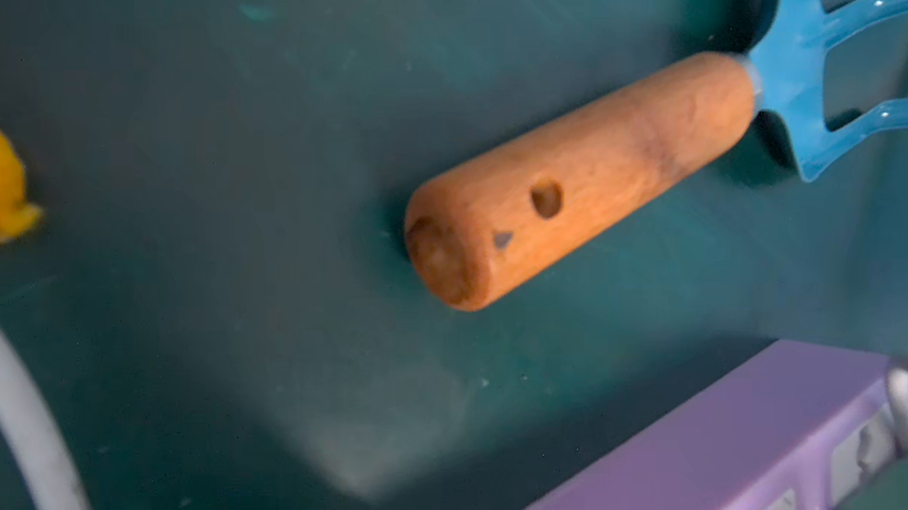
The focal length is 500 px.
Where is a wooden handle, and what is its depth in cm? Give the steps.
Pixel: (521, 205)
Endpoints: (552, 121), (613, 222)
Size in pixels = √((613 − 552)² + (222 − 121)²) = 118 px
True size ≈ 2.0 cm
Depth = focal length × true size / size in pixels = 500 × 2.0 / 118 = 8.5 cm
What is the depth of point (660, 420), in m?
0.129
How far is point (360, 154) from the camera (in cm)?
9.0
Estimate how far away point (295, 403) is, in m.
0.090
